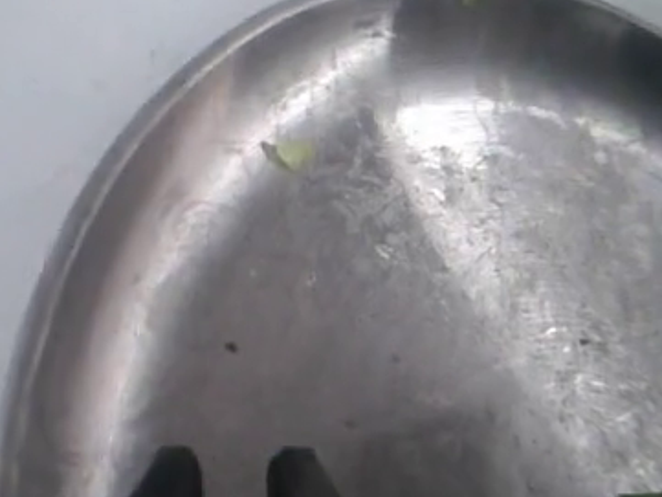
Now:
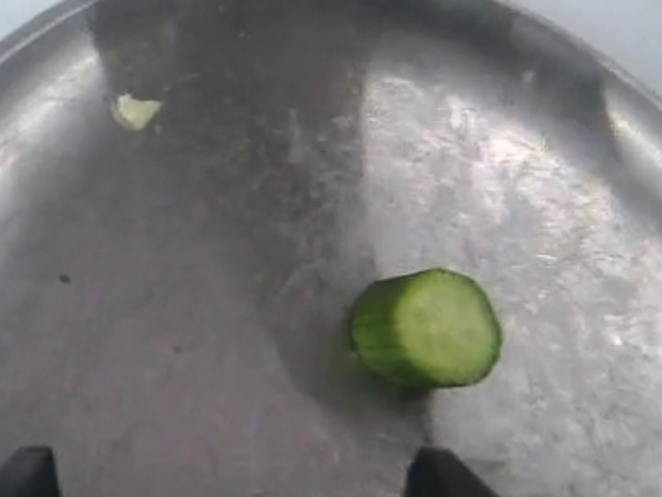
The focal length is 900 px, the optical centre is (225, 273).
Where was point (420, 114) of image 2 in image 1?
[566, 150]
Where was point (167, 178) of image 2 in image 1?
[325, 229]
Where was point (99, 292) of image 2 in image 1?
[268, 361]
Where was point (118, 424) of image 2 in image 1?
out of view
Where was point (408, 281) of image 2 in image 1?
moved
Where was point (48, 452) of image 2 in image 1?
on the gripper
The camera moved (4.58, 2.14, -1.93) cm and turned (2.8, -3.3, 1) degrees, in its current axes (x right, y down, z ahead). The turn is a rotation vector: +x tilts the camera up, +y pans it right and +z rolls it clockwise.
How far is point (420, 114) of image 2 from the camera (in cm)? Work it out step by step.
In image 1: (566, 150)
Lens distortion: small
Corrected for the turn = (566, 150) rotated by (-2.8, 3.3, -1) degrees = (623, 186)
Disparity in x = 623 - 420 = 203 px
Pixels from centre = 623 - 225 = 398 px
Depth = (focal length × move right - pixels from centre × move ahead) / disparity = (900 × 4.58 - 398 × (-1.93)) / 203 = (4122 - (-768.14)) / 203 = 4890.14 / 203 = 24.1 cm
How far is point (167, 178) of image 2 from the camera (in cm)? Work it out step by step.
In image 1: (325, 229)
Lens distortion: small
Corrected for the turn = (325, 229) rotated by (-2.8, 3.3, -1) degrees = (377, 271)
Disparity in x = 377 - 167 = 210 px
Pixels from centre = 377 - 225 = 152 px
Depth = (focal length × move right - pixels from centre × move ahead) / disparity = (900 × 4.58 - 152 × (-1.93)) / 210 = (4122 - (-293.36)) / 210 = 4415.36 / 210 = 21.0 cm
